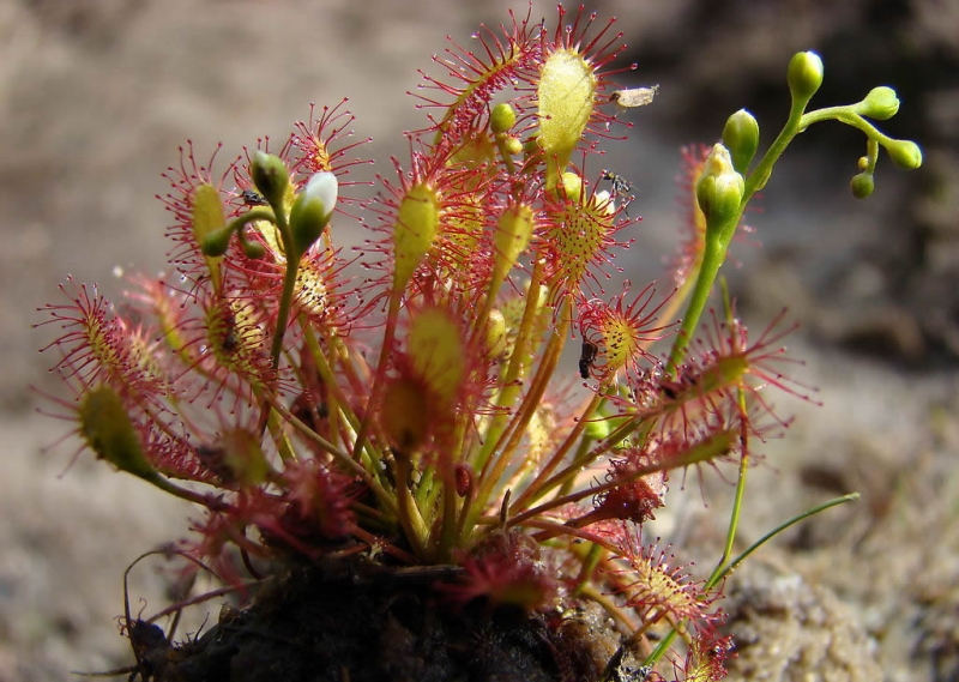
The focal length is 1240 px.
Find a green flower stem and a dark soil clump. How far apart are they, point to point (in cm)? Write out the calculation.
Green flower stem: pixel (730, 227), depth ≈ 9.4 cm
Dark soil clump: pixel (384, 637), depth ≈ 9.0 cm
Difference in the image plane ≈ 4.0 cm
Depth difference = 9.4 − 9.0 = 0.4 cm
Distance = √(difference in the image plane² + depth difference²) = √(4.0² + 0.4²) = 4.0 cm
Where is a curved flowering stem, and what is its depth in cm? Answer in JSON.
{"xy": [741, 183], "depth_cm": 9.2}
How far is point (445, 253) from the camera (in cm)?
9.5
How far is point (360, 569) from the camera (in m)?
0.091
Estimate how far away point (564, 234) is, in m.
0.095
